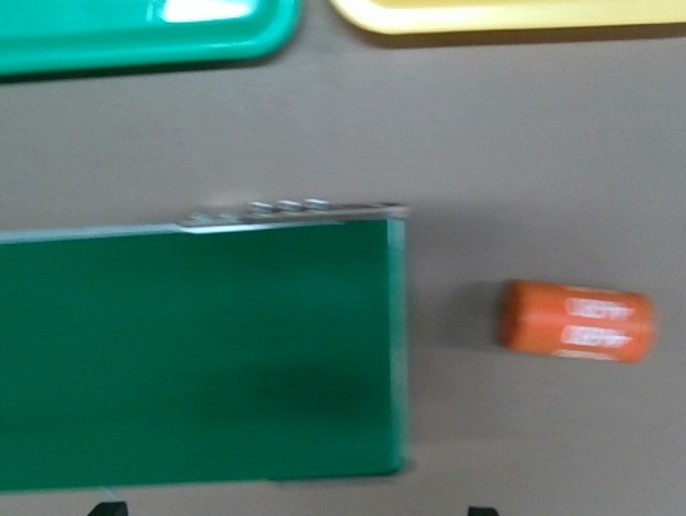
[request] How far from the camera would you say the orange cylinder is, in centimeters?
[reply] 34.3
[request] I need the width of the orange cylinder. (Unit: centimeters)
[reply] 4.3
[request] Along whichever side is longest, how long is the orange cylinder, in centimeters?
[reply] 9.3
